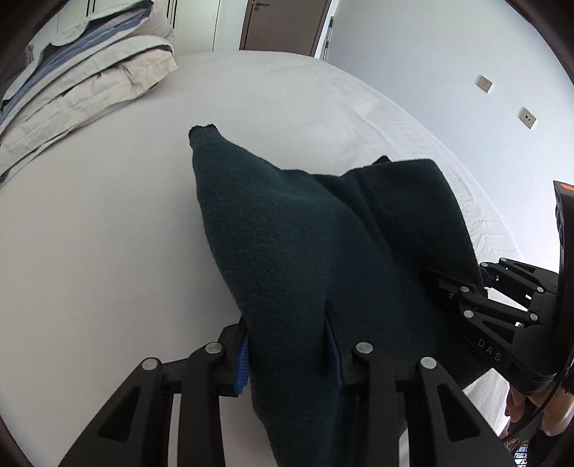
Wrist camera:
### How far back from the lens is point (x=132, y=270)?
7.0 inches

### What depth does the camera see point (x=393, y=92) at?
49.3 inches

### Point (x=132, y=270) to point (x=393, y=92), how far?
75.4 inches

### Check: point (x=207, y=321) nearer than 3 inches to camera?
no

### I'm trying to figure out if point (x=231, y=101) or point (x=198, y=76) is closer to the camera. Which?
point (x=231, y=101)

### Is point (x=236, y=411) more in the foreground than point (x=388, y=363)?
no

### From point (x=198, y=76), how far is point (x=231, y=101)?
11.0 inches

